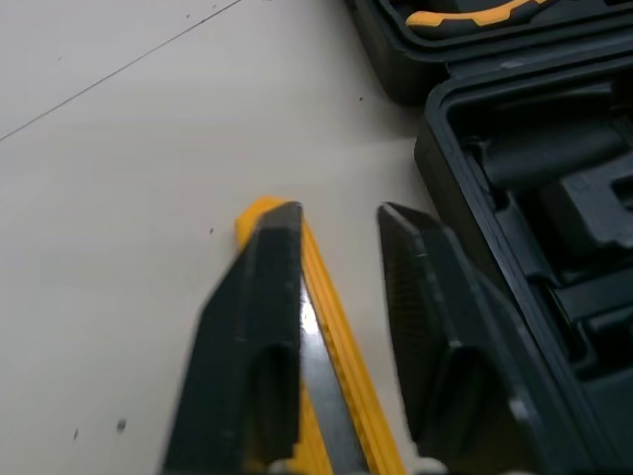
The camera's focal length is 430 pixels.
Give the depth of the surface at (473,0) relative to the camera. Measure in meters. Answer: 0.173 meters.
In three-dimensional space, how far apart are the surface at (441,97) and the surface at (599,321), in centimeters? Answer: 8.7 centimeters.
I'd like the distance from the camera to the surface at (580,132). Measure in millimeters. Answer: 155 millimeters.
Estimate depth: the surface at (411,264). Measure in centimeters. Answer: 7.0 centimeters.
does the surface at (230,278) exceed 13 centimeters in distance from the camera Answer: No.
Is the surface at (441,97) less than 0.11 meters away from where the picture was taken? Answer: No.
